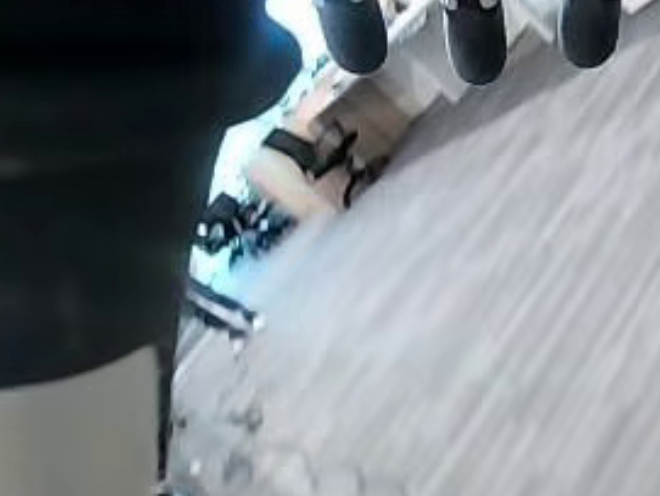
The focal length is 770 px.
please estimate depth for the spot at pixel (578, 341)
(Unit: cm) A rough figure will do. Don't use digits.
One hundred forty centimetres

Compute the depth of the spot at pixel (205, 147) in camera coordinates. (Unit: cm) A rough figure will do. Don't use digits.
Seven centimetres

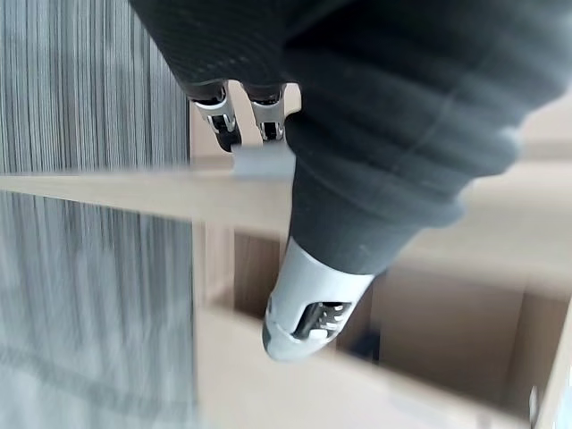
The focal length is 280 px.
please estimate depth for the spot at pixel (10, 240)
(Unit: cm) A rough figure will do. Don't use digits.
Forty-nine centimetres

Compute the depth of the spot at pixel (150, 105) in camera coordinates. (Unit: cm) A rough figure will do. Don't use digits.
Sixty-six centimetres

